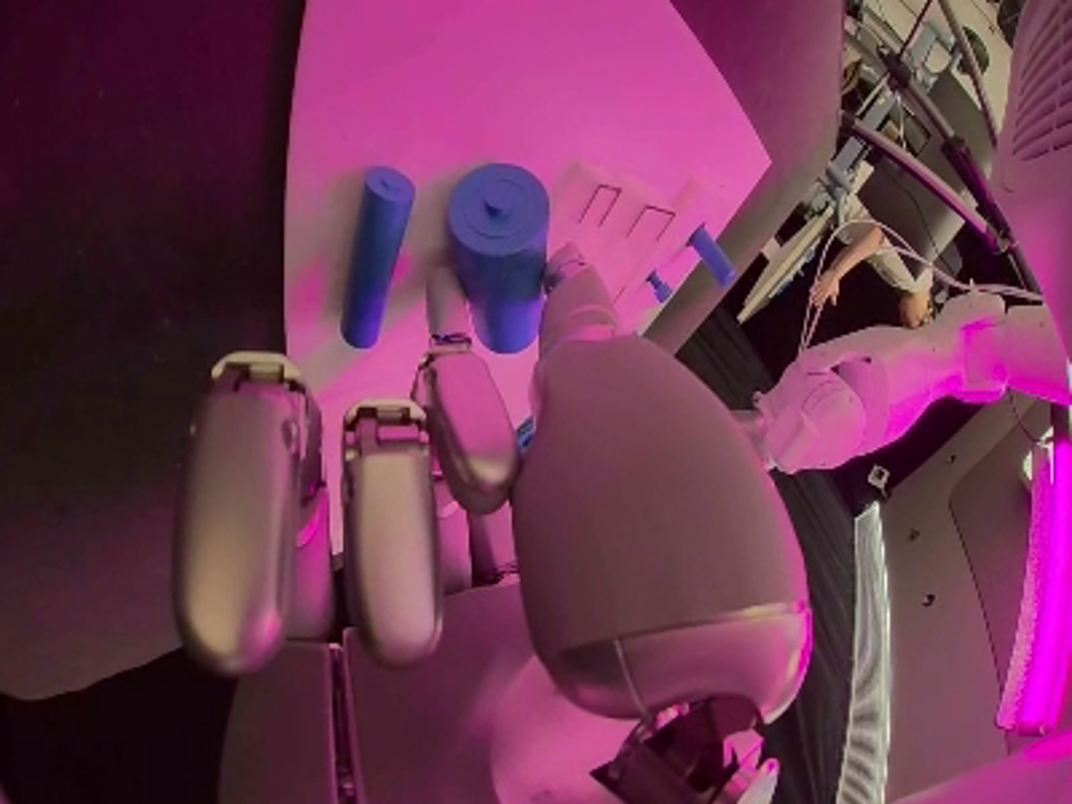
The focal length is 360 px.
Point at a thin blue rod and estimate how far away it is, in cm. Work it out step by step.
Location: (376, 253)
Opposite edges: (361, 345), (393, 169)
Size in the image = √((393 − 361)² + (345 − 169)²) = 179 px
Actual size ≈ 4.8 cm
Depth = focal length × actual size ÷ size in the image = 360 × 4.8 ÷ 179 = 9.7 cm
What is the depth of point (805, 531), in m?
1.553
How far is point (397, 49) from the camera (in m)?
0.073
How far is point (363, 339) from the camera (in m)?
0.115
